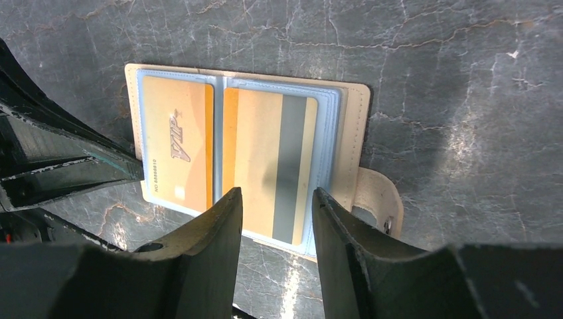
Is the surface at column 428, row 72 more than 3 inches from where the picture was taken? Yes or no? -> Yes.
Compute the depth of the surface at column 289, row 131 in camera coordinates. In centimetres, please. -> ~15.3 centimetres.
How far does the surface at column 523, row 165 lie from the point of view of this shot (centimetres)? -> ~11.7 centimetres.
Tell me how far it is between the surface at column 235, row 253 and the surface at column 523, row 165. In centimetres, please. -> ~12.3 centimetres.
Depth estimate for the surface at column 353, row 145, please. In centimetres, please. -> ~14.4 centimetres.
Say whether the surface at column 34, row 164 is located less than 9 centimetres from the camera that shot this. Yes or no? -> No.
